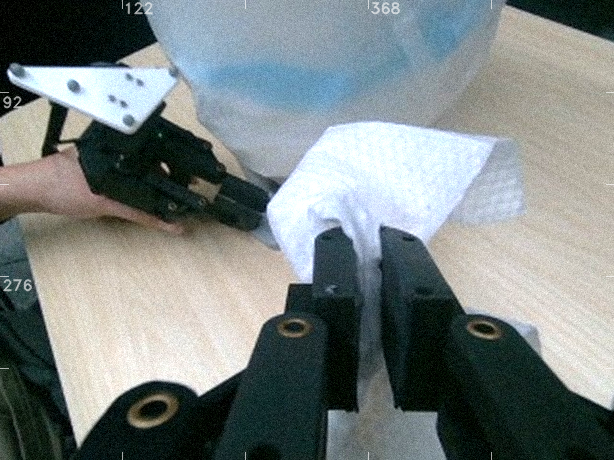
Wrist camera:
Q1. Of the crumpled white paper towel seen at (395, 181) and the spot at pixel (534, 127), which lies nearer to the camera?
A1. The crumpled white paper towel seen at (395, 181)

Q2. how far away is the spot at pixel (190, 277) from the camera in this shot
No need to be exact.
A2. 34cm

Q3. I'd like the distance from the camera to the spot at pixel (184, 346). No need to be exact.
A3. 31cm

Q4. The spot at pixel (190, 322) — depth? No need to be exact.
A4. 32cm

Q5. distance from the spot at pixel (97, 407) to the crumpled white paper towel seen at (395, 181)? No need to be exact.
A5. 27cm

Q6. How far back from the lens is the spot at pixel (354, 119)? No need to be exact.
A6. 23cm

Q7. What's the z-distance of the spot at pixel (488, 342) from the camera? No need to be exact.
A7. 7cm

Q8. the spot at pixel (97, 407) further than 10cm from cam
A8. Yes

